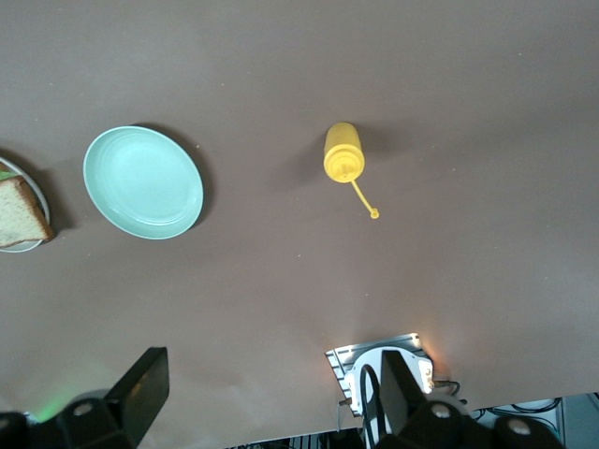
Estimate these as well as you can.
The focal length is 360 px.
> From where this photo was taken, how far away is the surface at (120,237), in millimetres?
673 millimetres
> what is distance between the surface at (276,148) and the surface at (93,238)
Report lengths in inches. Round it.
16 inches
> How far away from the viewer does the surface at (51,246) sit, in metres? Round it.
0.70 metres
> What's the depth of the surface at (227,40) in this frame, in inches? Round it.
20 inches
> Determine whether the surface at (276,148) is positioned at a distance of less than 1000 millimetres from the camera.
yes
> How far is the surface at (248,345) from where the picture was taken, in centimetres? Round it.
78 centimetres
